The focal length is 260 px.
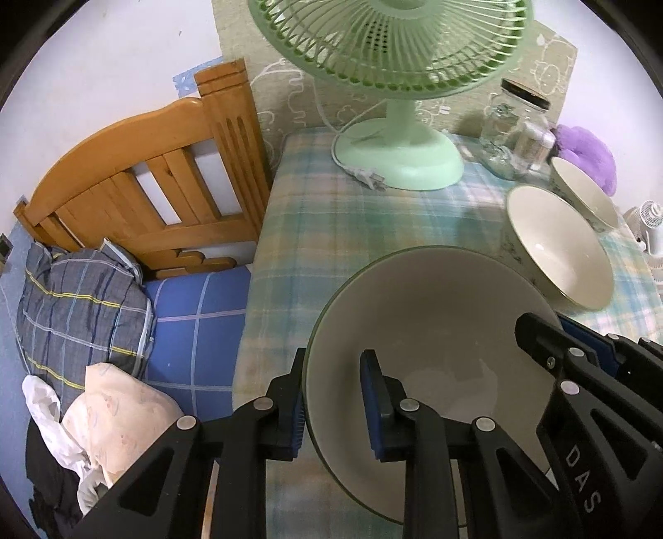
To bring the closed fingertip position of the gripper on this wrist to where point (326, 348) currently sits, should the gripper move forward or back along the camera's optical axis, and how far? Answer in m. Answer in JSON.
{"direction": "back", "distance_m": 0.030}

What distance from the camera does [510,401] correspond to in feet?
0.35

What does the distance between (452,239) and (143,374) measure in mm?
655

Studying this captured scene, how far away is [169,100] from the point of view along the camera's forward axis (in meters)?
0.26

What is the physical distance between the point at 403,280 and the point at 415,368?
0.169 feet

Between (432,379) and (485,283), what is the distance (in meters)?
0.06

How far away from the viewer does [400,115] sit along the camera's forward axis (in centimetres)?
23.7

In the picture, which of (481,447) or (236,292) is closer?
(481,447)

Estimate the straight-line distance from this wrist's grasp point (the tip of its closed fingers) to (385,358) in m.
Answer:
0.03

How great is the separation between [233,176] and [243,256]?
0.27 m

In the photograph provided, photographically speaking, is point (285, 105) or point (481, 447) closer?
point (481, 447)

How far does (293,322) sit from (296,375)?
0.09 metres

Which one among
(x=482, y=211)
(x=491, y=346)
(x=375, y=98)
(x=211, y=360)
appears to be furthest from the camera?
(x=211, y=360)

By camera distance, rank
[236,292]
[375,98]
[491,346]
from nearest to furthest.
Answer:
[491,346] < [375,98] < [236,292]

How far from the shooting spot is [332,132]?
0.33 m

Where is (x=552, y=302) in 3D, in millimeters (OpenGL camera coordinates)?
(146, -9, -124)

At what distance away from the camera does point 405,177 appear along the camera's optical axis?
254 mm

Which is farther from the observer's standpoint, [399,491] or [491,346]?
[491,346]

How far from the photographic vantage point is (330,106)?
1.060 feet

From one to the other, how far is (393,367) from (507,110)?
321 mm

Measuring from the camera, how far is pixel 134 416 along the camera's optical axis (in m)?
0.28

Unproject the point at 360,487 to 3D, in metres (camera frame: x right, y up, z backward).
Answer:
(0.010, -0.072, -0.072)

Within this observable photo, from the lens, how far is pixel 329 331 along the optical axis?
103mm

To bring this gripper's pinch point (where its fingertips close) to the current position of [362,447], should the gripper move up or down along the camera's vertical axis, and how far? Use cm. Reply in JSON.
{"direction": "down", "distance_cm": 3.8}

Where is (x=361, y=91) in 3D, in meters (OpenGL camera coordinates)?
(0.023, 0.166, -0.166)

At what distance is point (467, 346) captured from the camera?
12.8 cm

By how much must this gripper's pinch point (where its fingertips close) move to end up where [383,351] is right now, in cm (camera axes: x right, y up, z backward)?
(2.7, 0.1, -0.1)
